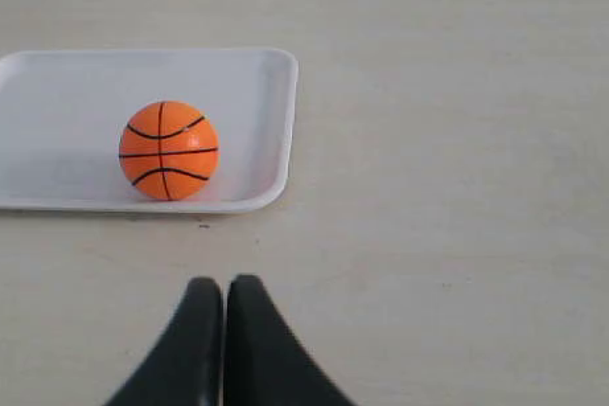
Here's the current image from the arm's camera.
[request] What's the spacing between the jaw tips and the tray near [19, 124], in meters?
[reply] The tray near [19, 124] is 0.407 meters away.
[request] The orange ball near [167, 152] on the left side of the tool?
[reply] yes
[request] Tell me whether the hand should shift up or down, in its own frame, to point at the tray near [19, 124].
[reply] Move down.
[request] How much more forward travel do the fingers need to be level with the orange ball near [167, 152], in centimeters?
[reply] Around 24.6 centimeters forward.
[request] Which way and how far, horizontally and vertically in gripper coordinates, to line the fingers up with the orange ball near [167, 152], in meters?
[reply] It's 0.032 meters left and 0.059 meters down.
